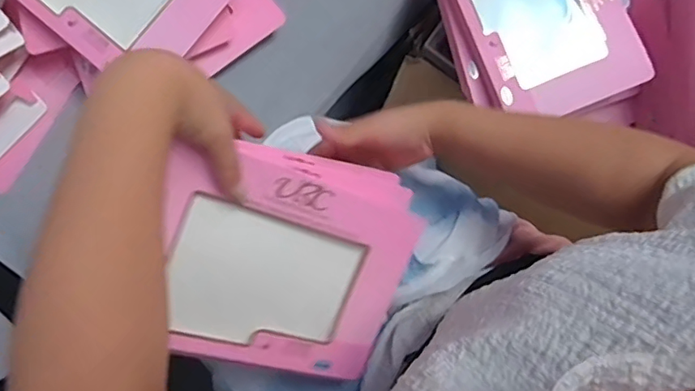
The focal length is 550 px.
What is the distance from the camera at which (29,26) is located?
53.0 cm

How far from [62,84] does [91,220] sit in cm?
32.5

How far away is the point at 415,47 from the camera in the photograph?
2.272 feet

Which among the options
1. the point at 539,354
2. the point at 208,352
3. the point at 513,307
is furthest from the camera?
the point at 208,352

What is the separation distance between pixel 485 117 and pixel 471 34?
0.565 feet

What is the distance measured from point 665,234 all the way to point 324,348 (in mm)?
277

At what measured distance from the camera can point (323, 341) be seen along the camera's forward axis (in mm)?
473

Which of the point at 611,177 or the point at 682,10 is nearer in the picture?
the point at 611,177

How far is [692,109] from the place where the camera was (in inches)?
22.40

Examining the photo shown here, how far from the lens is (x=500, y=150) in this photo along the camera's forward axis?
47.2 cm

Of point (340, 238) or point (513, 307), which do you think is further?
point (340, 238)

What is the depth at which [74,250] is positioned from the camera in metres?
0.294

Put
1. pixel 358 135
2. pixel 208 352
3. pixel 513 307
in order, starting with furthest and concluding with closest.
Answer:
pixel 358 135, pixel 208 352, pixel 513 307

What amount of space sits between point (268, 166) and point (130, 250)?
0.425ft

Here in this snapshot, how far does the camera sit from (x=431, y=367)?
0.316m

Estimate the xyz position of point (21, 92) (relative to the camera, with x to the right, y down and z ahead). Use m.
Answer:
(-0.329, -0.103, 0.554)

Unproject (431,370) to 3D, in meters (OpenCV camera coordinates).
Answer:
(0.048, 0.100, 0.315)

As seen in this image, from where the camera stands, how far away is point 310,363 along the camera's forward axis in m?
0.469

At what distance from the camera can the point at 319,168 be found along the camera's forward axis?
1.551 feet

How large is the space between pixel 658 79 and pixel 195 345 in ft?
1.826

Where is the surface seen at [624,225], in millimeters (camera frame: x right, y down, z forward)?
(224, 24, 450)

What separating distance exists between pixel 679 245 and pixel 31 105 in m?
0.577

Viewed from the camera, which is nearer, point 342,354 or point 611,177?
point 611,177
